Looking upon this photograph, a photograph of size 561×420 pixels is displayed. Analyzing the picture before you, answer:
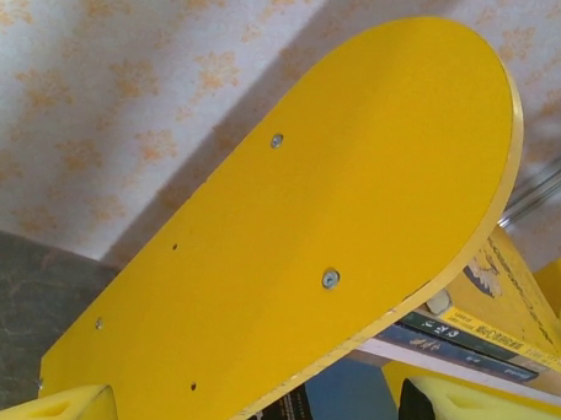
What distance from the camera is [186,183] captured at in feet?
2.138

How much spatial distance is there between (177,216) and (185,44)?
203mm

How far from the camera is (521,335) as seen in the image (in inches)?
12.48

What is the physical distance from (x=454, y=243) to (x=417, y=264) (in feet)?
0.067

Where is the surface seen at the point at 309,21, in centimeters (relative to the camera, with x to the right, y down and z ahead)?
(3.1, -20.5, 53.3)

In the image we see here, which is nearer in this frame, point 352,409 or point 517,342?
point 517,342

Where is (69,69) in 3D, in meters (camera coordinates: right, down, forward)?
(-0.222, -0.148, 0.501)

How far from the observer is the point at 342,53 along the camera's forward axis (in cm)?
34.0

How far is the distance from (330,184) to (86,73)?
34.2 centimetres

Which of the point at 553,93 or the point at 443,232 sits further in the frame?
the point at 553,93

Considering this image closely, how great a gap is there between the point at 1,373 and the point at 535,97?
76.4 centimetres

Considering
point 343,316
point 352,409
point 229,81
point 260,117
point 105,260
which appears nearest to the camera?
point 343,316

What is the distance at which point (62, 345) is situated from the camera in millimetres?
516

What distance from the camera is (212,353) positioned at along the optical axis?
32.5 centimetres

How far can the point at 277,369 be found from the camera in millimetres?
278

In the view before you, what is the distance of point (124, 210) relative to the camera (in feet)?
2.158

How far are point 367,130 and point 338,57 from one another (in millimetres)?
76

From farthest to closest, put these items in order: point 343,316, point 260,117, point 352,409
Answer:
point 352,409
point 260,117
point 343,316

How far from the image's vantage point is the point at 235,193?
37.4 cm

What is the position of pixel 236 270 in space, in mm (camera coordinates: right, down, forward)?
(-31, 43, 338)

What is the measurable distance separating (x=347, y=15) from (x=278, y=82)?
10.6 centimetres

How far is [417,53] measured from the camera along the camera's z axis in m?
0.289

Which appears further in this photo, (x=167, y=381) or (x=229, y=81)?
(x=229, y=81)
